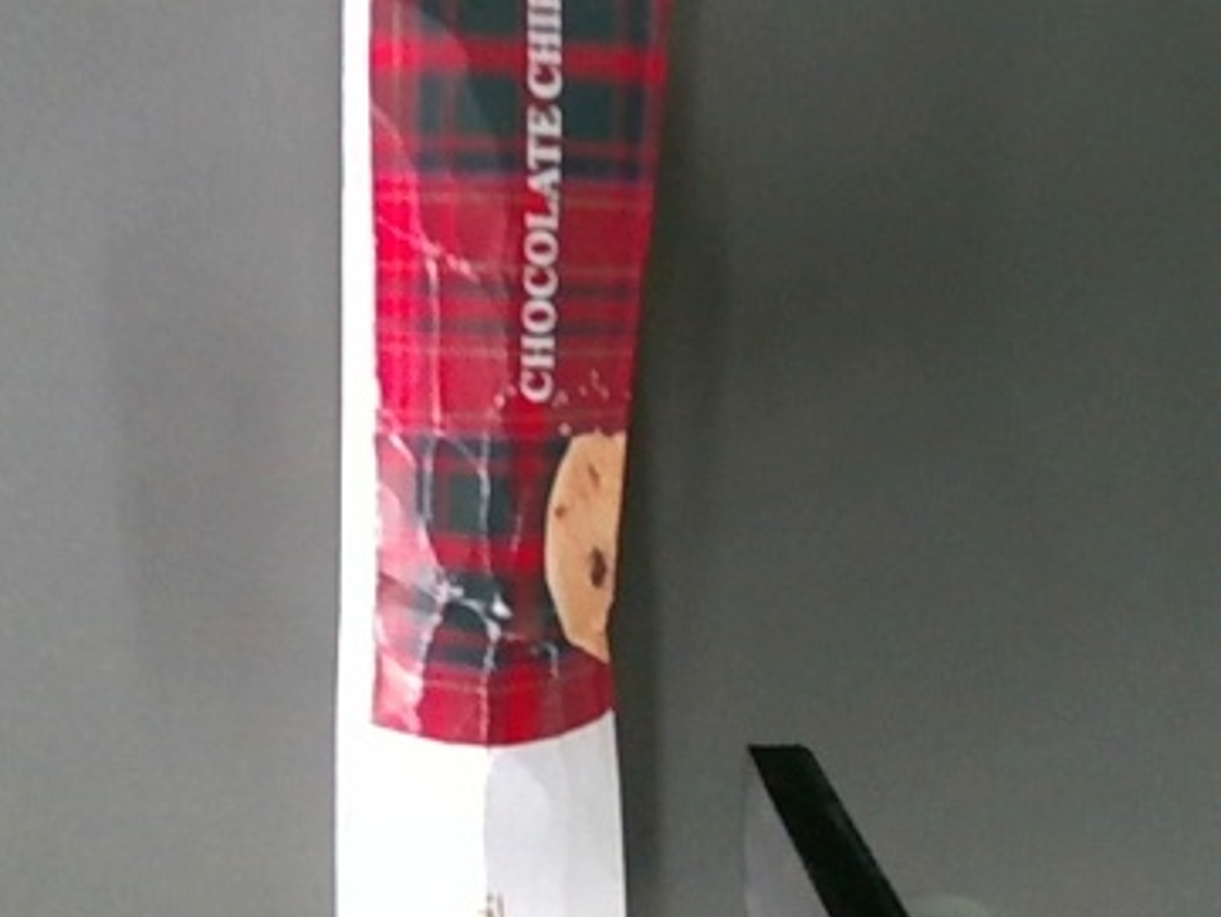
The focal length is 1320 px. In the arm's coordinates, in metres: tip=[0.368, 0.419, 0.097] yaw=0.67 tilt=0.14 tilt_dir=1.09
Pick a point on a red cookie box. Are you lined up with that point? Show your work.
Red cookie box: at (519, 177)
Spot straight below the gripper: (334, 653)
Error right in the image ≈ 0.024 m
Error up in the image ≈ 0.071 m
Image right, in the arm's axes = (cos(yaw), sin(yaw)) = (cos(0.67), sin(0.67)) = (0.784, 0.621)
Image up, in the arm's axes = (-sin(yaw), cos(yaw)) = (-0.621, 0.784)
Move = error right × image right + error up × image up = 0.024 × (0.784, 0.621) + 0.071 × (-0.621, 0.784) = (-0.025, 0.071) m
Goal = tip + move = (0.368, 0.419) + (-0.025, 0.071) = (0.343, 0.490) m
Distance to move = √((-0.025)² + 0.071²) = 0.075 m
Lined up (within 0.02 m)? 0.075 ≥ 0.02, so no
